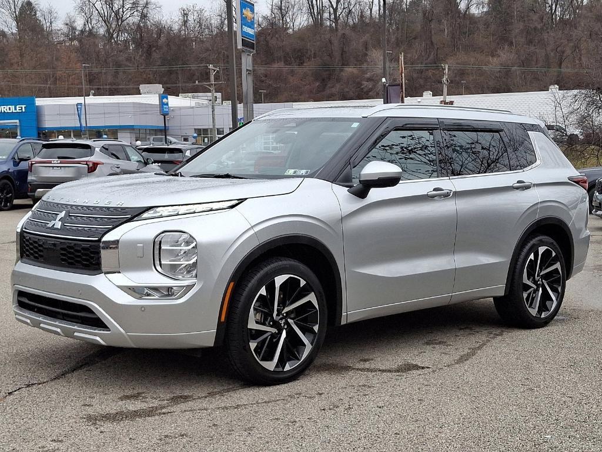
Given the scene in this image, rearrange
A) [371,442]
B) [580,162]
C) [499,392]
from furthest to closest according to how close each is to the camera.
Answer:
[580,162] > [499,392] > [371,442]

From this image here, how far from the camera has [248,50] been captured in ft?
61.4

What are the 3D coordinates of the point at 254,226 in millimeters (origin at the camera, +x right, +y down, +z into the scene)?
(-274, 2, 4465)

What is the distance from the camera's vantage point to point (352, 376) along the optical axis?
4.89 meters

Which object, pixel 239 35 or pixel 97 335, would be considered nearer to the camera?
pixel 97 335

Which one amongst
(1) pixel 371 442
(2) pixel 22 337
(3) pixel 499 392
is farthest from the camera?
(2) pixel 22 337

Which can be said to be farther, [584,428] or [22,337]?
[22,337]

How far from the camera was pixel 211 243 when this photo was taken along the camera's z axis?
427 cm

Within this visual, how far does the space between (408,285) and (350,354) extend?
26.1 inches

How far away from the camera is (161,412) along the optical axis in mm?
4164

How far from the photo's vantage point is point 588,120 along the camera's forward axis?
28.7m

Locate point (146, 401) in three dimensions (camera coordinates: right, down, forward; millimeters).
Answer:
(-896, 1015, 4371)

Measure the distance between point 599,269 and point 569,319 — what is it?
3.07 metres

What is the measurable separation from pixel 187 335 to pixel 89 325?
0.58 meters

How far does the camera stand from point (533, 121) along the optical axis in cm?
674

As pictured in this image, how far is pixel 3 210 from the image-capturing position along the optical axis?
58.5 ft

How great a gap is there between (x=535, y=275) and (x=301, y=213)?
2579 millimetres

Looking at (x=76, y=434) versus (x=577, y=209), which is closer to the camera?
(x=76, y=434)

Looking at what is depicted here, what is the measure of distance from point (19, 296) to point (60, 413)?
98 cm

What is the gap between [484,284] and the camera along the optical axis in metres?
5.90

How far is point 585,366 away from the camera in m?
5.15

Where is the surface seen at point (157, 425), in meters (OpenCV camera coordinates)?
(-0.76, 1.05, 3.97)

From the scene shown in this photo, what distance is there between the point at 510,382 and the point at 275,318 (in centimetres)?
155
